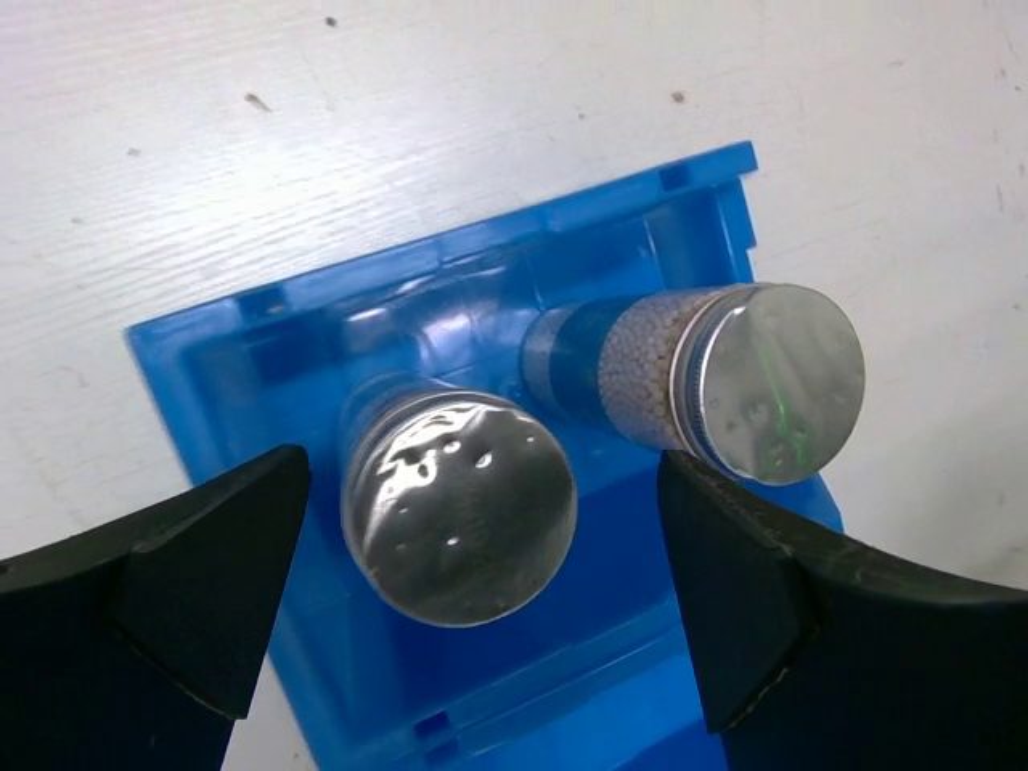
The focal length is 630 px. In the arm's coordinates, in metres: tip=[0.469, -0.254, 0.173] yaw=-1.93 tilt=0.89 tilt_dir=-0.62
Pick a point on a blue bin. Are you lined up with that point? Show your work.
Blue bin: at (575, 681)
Spot straight below the gripper: (478, 461)
Offset right in the image ~ 0.046 m
Offset up in the image ~ -0.083 m
Image right, in the arm's axes = (cos(yaw), sin(yaw)) = (cos(-1.93), sin(-1.93)) = (-0.352, -0.936)
Image up, in the arm's axes = (-sin(yaw), cos(yaw)) = (0.936, -0.352)
Move = offset right * image right + offset up * image up = 0.046 * (-0.352, -0.936) + (-0.083) * (0.936, -0.352) = (-0.094, -0.014) m
Target = tip + move = (0.469, -0.254) + (-0.094, -0.014) = (0.375, -0.268) m
Distance to move = sqrt((-0.094)**2 + (-0.014)**2) = 0.095 m
Lined up (within 0.02 m)? 0.095 >= 0.02, so no
